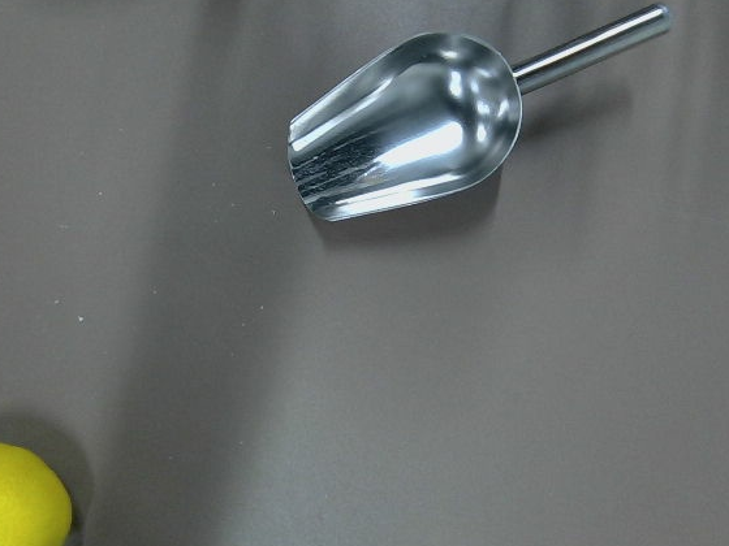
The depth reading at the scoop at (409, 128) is 368 mm.
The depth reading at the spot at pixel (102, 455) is 386 mm.
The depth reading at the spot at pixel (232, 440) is 387 mm.
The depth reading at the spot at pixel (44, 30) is 401 mm.
